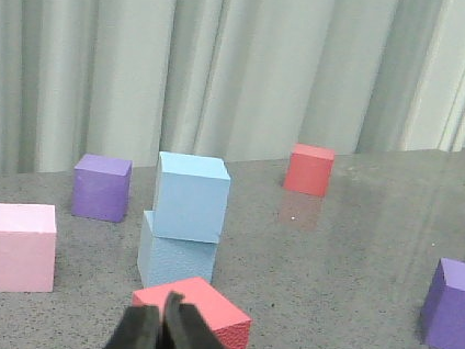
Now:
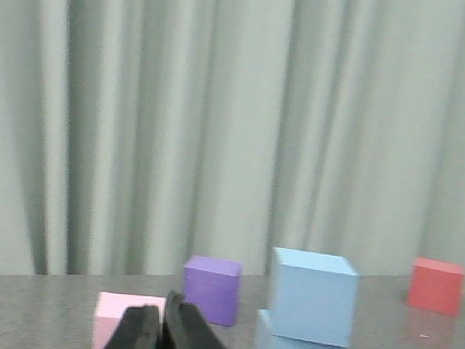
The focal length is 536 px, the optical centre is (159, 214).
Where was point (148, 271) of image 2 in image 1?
[40, 168]
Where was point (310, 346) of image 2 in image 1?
[186, 244]
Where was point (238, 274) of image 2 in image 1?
[128, 172]
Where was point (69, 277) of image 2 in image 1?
out of view
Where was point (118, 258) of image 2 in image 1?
[7, 156]
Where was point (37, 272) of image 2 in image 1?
out of view
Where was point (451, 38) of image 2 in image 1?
out of view
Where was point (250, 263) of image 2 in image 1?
[143, 154]
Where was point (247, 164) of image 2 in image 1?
[135, 53]
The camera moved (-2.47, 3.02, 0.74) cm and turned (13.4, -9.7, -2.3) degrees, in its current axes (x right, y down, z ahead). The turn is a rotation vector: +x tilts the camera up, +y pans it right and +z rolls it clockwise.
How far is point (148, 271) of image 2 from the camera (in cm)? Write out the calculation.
Same point in image 1: (40, 168)
Lens distortion: small
With the camera's turn undone = (40, 168) rotated by (-13.4, 9.7, 2.3) degrees = (132, 291)
Disparity in y = 291 − 271 = 20 px
Pixels from centre = 291 − 214 = 77 px
Depth = (focal length × move down − pixels from centre × move ahead) ÷ disparity = (536 × 3.02 − 77 × 0.74) ÷ 20 = (1618.72 − 56.98) ÷ 20 = 1561.74 ÷ 20 = 78.1 cm
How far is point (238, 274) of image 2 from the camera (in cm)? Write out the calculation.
Same point in image 1: (128, 172)
Lens distortion: small
With the camera's turn undone = (128, 172) rotated by (-13.4, 9.7, 2.3) degrees = (219, 299)
Disparity in y = 299 − 274 = 25 px
Pixels from centre = 299 − 214 = 85 px
Depth = (focal length × move down − pixels from centre × move ahead) ÷ disparity = (536 × 3.02 − 85 × 0.74) ÷ 25 = (1618.72 − 62.9) ÷ 25 = 1555.82 ÷ 25 = 62.2 cm
